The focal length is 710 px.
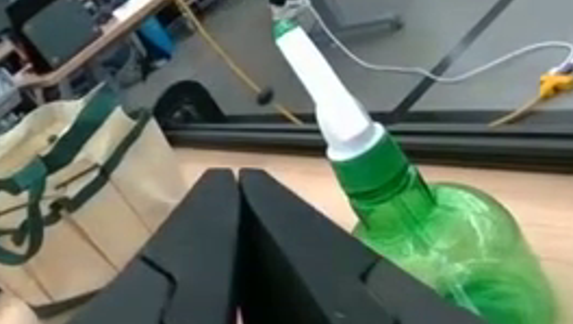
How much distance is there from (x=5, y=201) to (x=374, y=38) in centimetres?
296.1

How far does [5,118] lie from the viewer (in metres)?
2.28

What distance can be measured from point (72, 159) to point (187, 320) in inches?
18.73

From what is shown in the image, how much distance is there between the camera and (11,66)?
2.40 meters

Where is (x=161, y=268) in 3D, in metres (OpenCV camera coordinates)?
(-0.013, 0.011, 0.072)

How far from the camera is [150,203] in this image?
1.821 ft

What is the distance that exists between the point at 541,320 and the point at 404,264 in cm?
6.6

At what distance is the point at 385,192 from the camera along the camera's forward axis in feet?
1.06

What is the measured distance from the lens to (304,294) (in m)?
0.07

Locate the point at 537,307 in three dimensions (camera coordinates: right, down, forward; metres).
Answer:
(0.108, 0.063, 0.344)

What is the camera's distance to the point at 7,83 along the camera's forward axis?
7.544 ft

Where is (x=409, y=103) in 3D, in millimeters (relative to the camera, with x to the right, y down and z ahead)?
(428, -218, 2644)

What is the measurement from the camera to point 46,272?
22.45 inches

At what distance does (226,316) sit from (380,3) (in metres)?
3.76

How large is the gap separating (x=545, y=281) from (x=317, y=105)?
13.7cm

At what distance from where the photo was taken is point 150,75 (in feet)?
16.66

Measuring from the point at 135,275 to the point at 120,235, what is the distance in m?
0.49

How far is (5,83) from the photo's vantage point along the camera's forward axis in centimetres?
229.6
